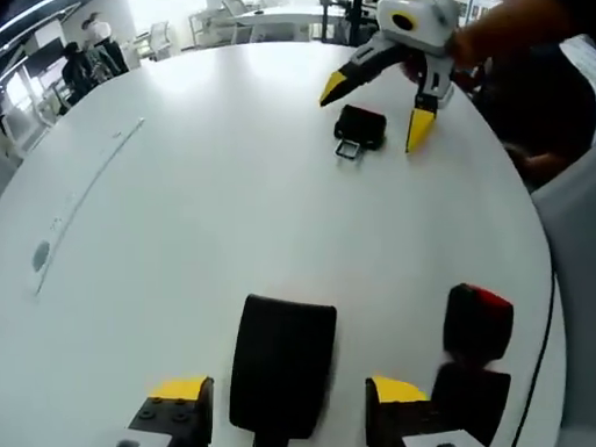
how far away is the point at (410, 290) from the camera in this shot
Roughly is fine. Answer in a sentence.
Measured from the camera, the point at (410, 290) is 0.16 m away.
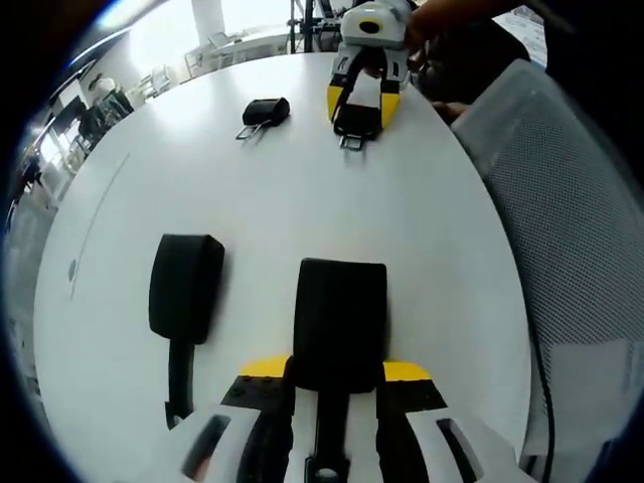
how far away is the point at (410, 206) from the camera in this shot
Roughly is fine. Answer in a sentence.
Measured from the camera, the point at (410, 206) is 0.17 m away.
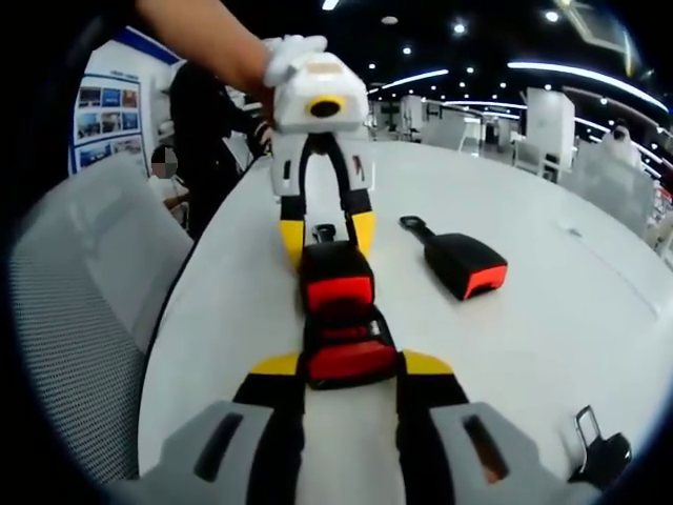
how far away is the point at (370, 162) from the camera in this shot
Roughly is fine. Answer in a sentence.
Measured from the camera, the point at (370, 162) is 0.19 m away.
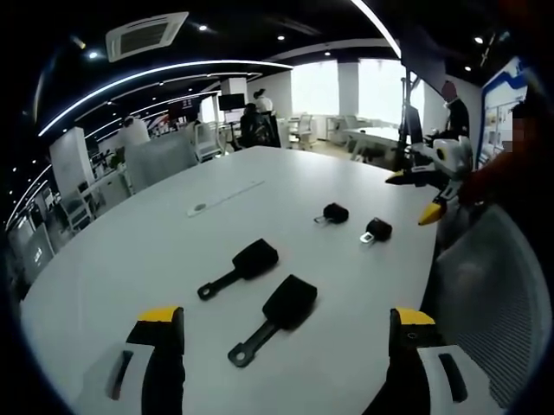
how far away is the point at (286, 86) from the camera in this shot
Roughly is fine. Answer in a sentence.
Measured from the camera, the point at (286, 86) is 4.44 m away.
